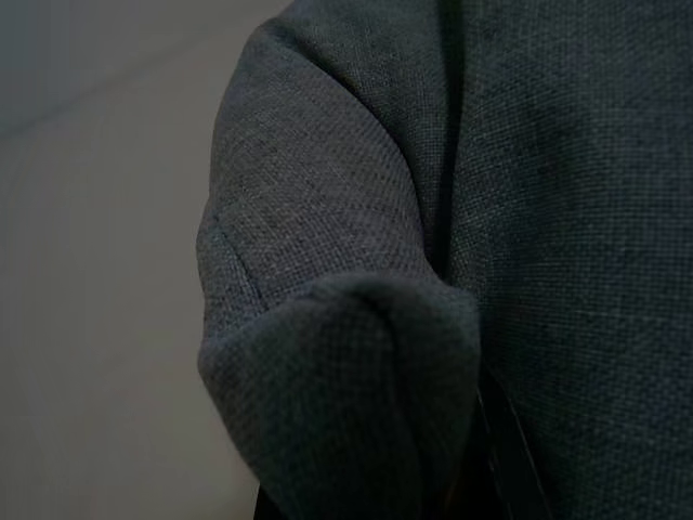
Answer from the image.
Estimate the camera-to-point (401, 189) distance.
Roughly 8.8 cm.

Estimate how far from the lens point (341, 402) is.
Roughly 6.7 cm.

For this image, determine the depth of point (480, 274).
Roughly 8.6 cm.

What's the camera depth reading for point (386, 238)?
Roughly 7.4 cm.

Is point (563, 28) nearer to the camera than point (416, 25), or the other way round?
Point (563, 28).

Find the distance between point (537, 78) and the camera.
Roughly 7.3 cm.

